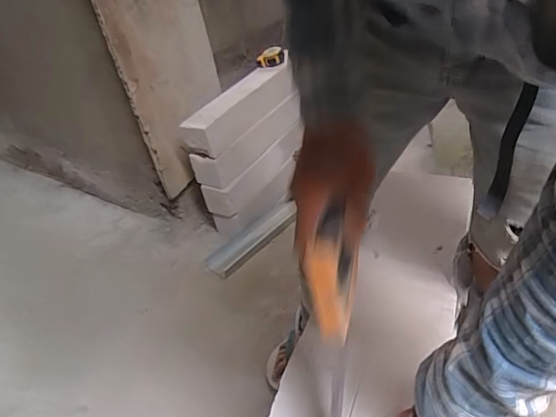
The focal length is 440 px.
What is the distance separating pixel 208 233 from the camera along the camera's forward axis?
1.461 meters

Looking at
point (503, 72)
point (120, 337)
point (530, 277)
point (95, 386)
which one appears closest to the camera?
point (530, 277)

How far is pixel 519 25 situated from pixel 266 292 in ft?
3.638

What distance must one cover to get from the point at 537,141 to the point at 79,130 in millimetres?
1328

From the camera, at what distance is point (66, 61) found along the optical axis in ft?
4.467

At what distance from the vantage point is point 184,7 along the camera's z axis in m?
1.280

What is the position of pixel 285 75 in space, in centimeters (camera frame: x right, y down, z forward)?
(2.6, -44.3, 144.5)

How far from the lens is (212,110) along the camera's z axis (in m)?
1.313

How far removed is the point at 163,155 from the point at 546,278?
120.9cm

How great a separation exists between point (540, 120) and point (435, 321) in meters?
0.312

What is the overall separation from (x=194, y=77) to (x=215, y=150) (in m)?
0.272

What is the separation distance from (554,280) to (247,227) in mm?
1202

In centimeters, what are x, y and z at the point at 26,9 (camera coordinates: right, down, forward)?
(-71.7, -57.6, 130.9)

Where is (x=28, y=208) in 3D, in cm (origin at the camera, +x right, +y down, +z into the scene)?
(-95.9, -0.5, 179.3)

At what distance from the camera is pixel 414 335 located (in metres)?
0.596

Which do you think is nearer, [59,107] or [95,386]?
[95,386]

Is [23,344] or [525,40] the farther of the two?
[23,344]

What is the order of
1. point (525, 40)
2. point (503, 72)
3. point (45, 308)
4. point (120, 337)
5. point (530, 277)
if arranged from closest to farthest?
1. point (525, 40)
2. point (530, 277)
3. point (503, 72)
4. point (120, 337)
5. point (45, 308)

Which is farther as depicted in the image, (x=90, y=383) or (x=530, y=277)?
(x=90, y=383)

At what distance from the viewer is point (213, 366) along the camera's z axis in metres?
1.082

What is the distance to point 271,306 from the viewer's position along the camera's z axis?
1.201 m

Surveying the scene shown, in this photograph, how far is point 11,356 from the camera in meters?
1.227

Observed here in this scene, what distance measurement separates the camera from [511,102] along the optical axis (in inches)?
16.96
